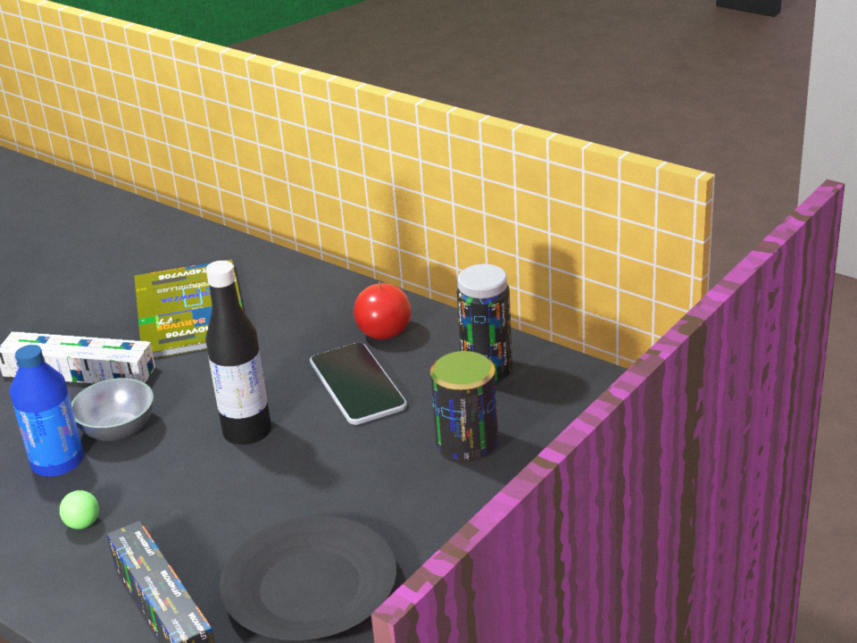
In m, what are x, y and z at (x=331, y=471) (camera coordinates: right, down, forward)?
(-0.113, 0.174, 1.636)

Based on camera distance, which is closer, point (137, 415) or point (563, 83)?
point (137, 415)

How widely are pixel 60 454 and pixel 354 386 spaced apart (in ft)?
1.20

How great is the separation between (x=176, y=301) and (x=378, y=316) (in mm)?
318

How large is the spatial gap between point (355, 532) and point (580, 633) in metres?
0.35

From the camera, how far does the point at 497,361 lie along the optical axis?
5.703 feet

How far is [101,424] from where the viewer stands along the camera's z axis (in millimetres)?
1734

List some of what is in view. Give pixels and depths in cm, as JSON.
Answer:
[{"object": "bottle", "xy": [235, 362], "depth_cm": 162.3}, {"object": "box", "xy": [83, 356], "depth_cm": 179.7}]

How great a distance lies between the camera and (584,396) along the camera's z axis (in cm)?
172.6

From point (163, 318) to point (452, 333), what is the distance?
397 mm

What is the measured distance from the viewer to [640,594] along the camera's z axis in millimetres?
1341

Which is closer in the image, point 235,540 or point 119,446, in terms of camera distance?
point 235,540

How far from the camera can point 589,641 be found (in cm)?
127.3

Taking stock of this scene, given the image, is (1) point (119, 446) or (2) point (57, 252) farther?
(2) point (57, 252)

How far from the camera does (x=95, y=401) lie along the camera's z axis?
1.75m

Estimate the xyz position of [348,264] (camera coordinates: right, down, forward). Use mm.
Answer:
(-119, -85, 2094)

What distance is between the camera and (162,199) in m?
2.31

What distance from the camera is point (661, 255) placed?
1.72m
